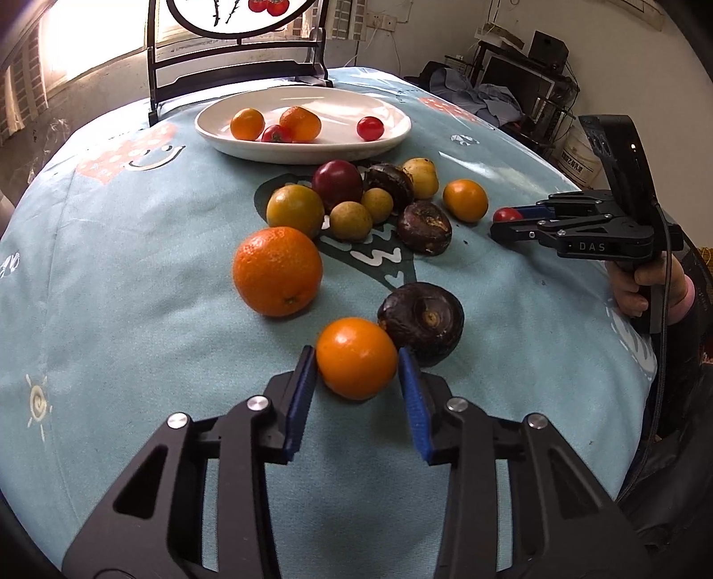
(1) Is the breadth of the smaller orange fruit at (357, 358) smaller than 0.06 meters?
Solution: Yes
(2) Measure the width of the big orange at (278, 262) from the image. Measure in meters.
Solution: 0.044
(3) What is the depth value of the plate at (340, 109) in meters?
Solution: 0.351
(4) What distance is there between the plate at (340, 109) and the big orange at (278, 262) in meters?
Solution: 0.341
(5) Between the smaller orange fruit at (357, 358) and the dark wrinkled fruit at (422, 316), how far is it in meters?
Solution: 0.046
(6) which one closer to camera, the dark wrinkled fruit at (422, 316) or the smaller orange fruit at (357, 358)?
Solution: smaller orange fruit
